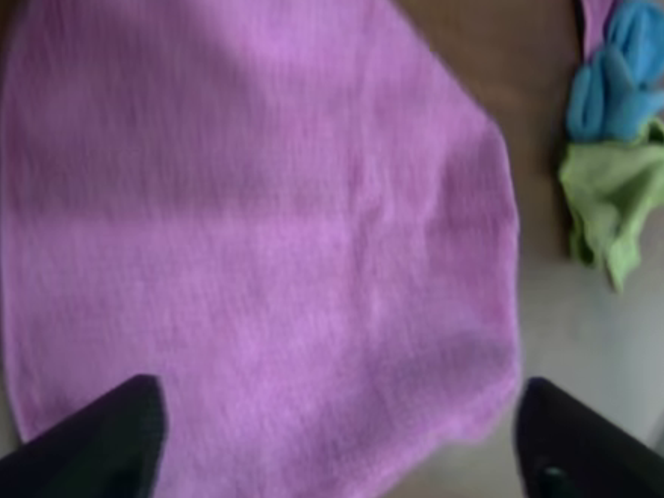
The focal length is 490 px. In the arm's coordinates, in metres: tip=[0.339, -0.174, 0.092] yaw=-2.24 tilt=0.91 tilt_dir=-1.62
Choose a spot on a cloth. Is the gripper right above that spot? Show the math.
Cloth: pixel (257, 212)
Where the gripper would land: (114, 328)
Gap right in the picture ≈ 0.056 m
Gap up in the picture ≈ 0.042 m
Picture right, in the arm's axes = (cos(yaw), sin(yaw)) = (cos(-2.24), sin(-2.24)) = (-0.620, -0.784)
Picture up, in the arm's axes = (-sin(yaw), cos(yaw)) = (0.784, -0.620)
Move = gap right × picture right + gap up × picture up = 0.056 × (-0.620, -0.784) + 0.042 × (0.784, -0.620) = (-0.002, -0.070) m
Goal = tip + move = (0.339, -0.174) + (-0.002, -0.070) = (0.337, -0.244) m
Length of the move = √((-0.002)² + (-0.070)²) = 0.070 m
Lined up (within 0.02 m)? 0.070 ≥ 0.02, so no
